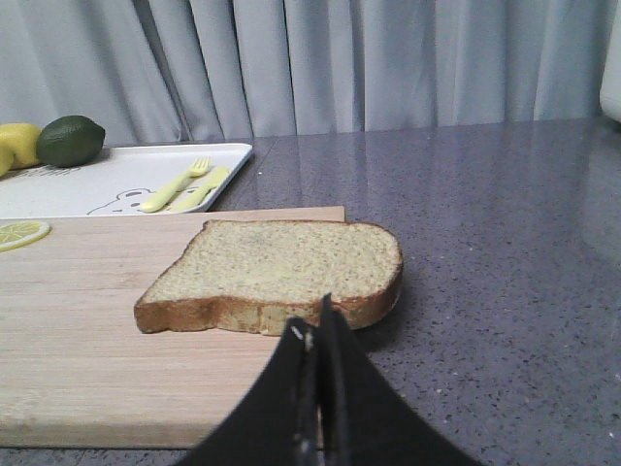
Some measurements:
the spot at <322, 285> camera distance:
25.9 cm
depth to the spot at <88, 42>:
73.4 cm
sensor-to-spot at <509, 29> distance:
67.9 cm
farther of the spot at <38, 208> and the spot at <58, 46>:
the spot at <58, 46>
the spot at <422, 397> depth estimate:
22.5 cm
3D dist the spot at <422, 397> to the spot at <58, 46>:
76.3 cm
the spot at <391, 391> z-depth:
7.9 cm
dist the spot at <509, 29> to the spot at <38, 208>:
64.8 cm
